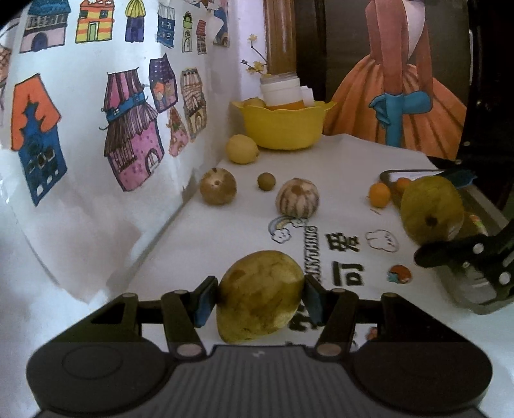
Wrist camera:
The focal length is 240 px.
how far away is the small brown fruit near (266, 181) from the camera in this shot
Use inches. The small brown fruit near (266, 181) sits about 13 inches away.
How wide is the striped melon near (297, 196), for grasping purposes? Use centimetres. Something like 5 centimetres.
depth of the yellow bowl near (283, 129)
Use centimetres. That's 43 centimetres.
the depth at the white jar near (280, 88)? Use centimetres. Estimated at 41 centimetres.
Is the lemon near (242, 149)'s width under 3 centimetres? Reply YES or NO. NO
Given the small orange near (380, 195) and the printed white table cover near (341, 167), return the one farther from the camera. The printed white table cover.
